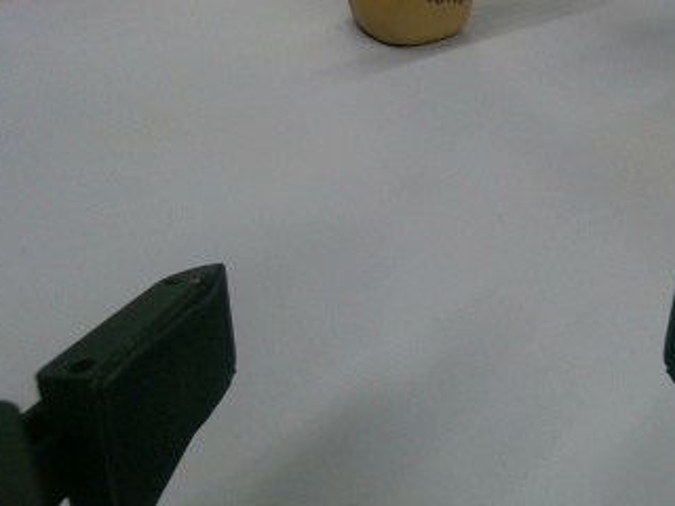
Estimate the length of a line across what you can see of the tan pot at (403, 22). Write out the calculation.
Physical size ≈ 7.4 cm
Edge pixels: (357, 23), (465, 23)
Size in pixels = 465 - 357 = 108 px
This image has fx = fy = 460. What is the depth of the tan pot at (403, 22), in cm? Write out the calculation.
Distance from the camera = focal length × physical size / size in pixels = 460 × 7.4 / 108 = 31.5 cm
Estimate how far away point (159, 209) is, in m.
0.186
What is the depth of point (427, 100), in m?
0.263
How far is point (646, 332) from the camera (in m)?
0.170
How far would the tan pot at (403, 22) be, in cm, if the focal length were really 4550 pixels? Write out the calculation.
Distance from the camera = focal length × physical size / size in pixels = 4550 × 7.4 / 108 = 311.8 cm
